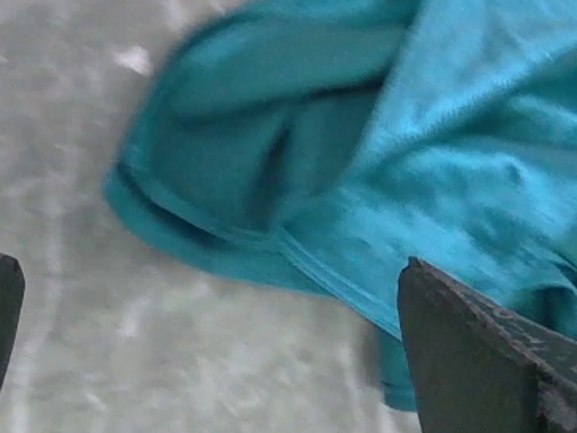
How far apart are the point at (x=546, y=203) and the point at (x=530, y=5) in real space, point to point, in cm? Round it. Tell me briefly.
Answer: Best guess: 8 cm.
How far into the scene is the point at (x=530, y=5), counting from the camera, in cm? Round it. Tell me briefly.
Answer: Looks like 28 cm.
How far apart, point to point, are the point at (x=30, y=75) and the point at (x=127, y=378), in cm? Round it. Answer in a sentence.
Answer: I'd say 12 cm.
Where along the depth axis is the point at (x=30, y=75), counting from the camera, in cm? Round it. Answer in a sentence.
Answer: It's roughly 25 cm from the lens.
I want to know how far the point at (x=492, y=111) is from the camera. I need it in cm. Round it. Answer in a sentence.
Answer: Its depth is about 27 cm.
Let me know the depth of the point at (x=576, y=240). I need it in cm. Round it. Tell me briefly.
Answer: 26 cm.
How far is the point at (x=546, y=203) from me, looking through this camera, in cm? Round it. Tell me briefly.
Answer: About 25 cm.
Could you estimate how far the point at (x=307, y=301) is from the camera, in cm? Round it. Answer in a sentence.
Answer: It's roughly 28 cm from the lens.
